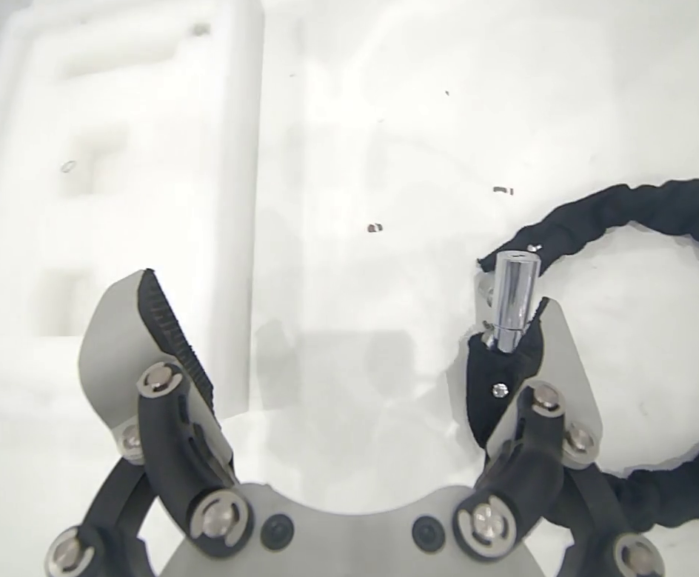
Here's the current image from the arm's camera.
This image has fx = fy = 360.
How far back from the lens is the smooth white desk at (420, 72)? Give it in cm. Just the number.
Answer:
23.8
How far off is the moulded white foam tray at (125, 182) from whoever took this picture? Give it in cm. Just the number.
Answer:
22.4
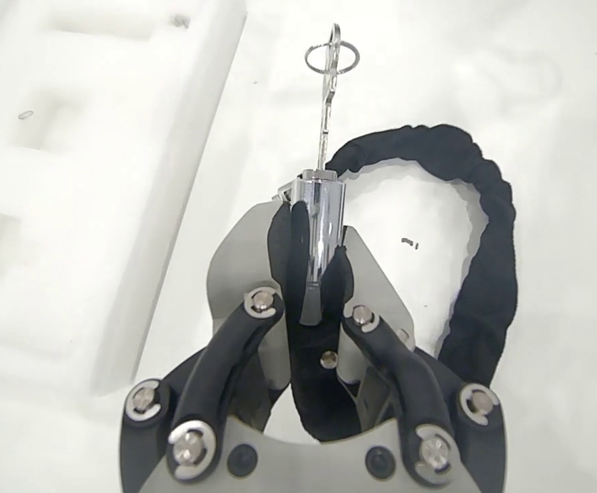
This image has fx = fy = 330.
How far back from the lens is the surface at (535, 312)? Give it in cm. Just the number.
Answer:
20.3
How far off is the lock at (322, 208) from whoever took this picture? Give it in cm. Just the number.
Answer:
11.1
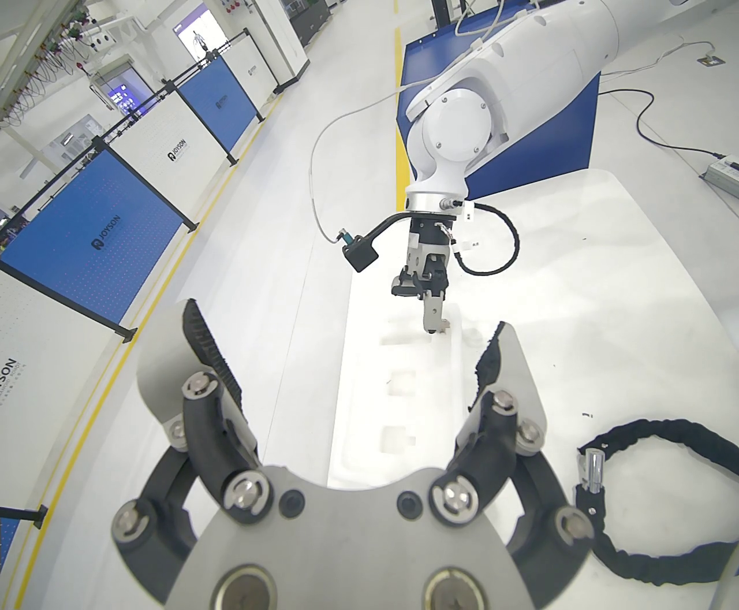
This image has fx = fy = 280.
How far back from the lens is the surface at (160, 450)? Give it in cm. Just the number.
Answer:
150.7
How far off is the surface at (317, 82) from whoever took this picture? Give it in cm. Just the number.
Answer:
463.8
